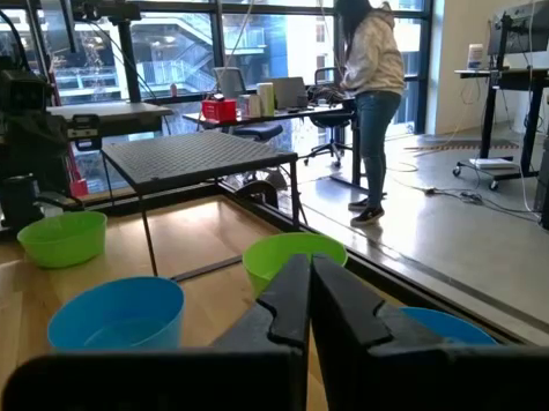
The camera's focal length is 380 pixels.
Question: Relative to the green bowl at [267, 255], tell me if the blue bowl at [124, 316] is right or left in the image.
Answer: left

Question: Moving the gripper 770 millimeters ahead, are its fingertips left short of the green bowl at [267, 255]? True or false?
Answer: false

Question: Should the gripper be moved down or up in the picture so that it moves toward the blue bowl at [124, 316]?
Answer: down

